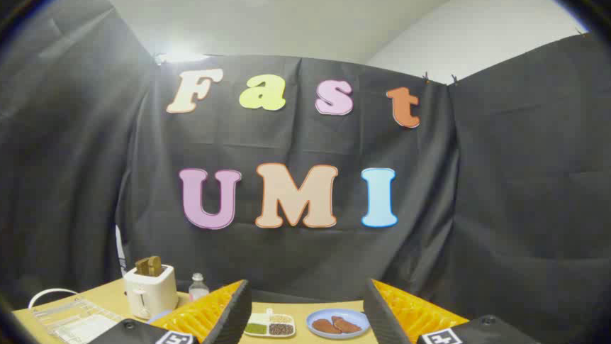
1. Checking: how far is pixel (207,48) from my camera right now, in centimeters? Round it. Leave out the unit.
207
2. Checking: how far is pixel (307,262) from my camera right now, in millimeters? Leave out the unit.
880
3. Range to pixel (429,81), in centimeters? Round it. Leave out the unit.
122
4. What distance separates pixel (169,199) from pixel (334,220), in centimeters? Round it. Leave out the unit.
75
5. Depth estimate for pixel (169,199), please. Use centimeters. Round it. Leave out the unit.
92
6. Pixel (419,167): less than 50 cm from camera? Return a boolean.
False
